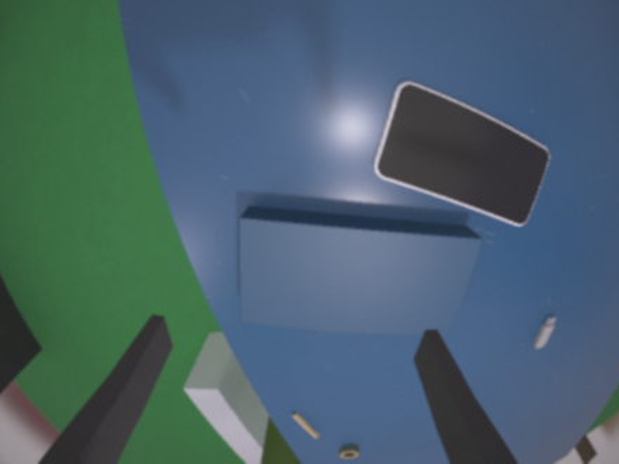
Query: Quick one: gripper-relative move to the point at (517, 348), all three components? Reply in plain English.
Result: 25.5 cm right, 18.0 cm down and 12.8 cm forward, relative to the hand.
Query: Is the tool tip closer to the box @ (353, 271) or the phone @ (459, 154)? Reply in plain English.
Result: Closest is the box.
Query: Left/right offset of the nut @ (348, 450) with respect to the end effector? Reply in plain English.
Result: 6.4 cm right, approximately.
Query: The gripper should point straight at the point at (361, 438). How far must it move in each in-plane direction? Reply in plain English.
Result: 8.1 cm right and 33.9 cm down.
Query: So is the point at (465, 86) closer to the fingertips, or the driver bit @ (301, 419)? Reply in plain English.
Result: closer: the point at (465, 86)
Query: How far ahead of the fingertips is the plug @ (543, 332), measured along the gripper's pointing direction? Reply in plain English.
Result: Approx. 11.9 cm.
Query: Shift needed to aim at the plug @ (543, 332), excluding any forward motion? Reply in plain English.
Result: 27.9 cm right and 15.2 cm down, roughly.
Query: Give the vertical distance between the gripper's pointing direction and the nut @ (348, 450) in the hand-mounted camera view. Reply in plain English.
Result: Nudge it 35.4 cm down.
